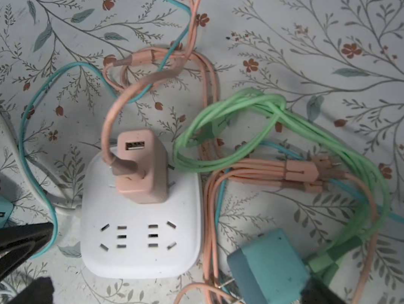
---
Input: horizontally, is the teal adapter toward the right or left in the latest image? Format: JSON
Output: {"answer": "right"}
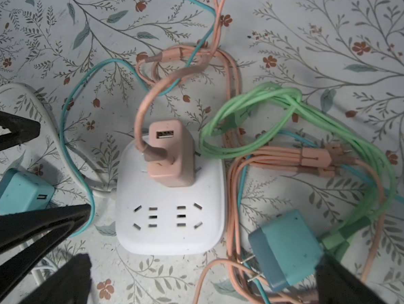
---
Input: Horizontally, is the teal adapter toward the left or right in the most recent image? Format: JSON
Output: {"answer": "right"}
